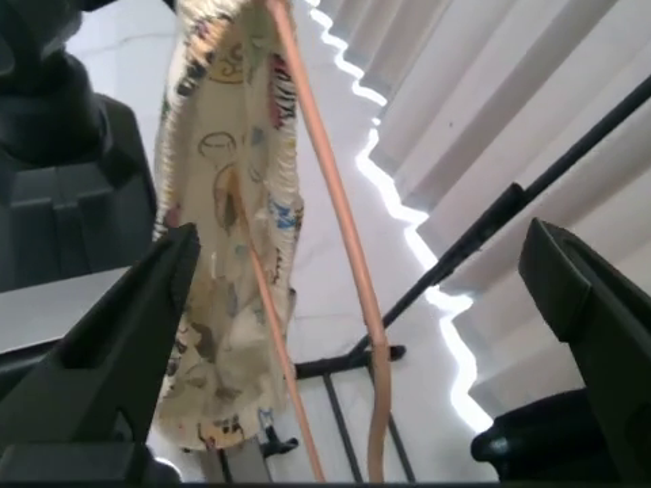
The range offset of the surface at <422, 72> beyond the surface at <4, 124> is 1.21 meters.
The range offset of the surface at <164, 21> beyond the surface at <545, 29> is 0.67 meters.
The range offset of the surface at <464, 302> beyond the surface at <21, 151> is 1.05 meters.
The camera is separated from the surface at <396, 147> by 1.73 meters.
